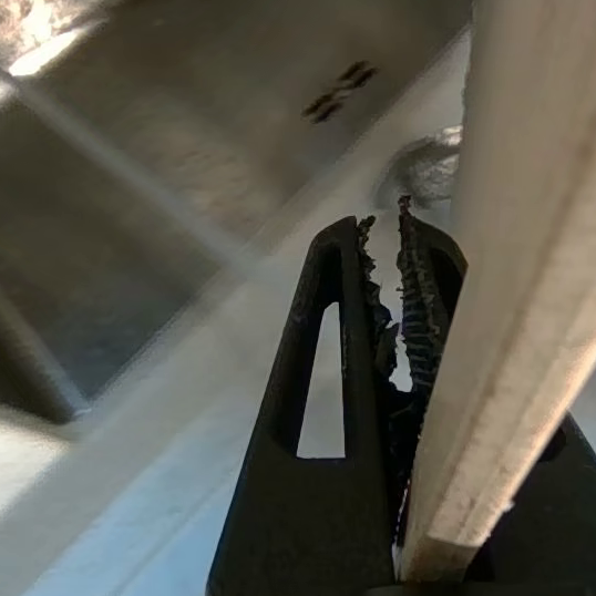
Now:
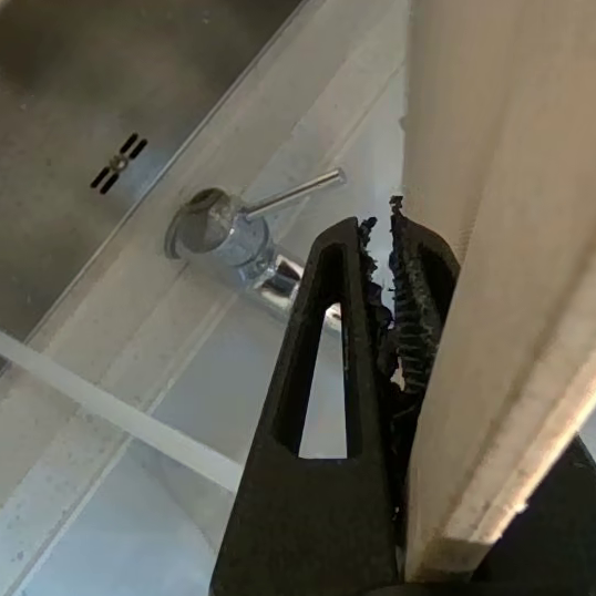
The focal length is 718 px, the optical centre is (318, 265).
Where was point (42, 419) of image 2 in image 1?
[220, 364]
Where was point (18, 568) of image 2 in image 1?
[170, 522]
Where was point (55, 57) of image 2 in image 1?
out of view
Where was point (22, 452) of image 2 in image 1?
[194, 397]
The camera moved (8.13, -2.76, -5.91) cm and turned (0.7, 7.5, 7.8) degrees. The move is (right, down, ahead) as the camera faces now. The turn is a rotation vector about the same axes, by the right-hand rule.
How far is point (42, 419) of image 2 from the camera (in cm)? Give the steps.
Match in image 1: (220, 364)
Lens distortion: small
Without the rotation = (220, 364) rotated by (-0.7, -7.5, -7.8) degrees = (138, 395)
Shift in x = 138 - 42 = 96 px
Pixels from centre = 138 - 318 = -180 px
Depth = (focal length * move right - pixels from centre * move ahead) / shift = (718 * 8.13 - (-180) * (-5.91)) / 96 = (5837.34 - 1063.8) / 96 = 4773.54 / 96 = 49.7 cm
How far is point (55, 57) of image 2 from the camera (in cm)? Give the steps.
Match in image 1: out of view, so can't triangulate
Depth: about 53.7 cm
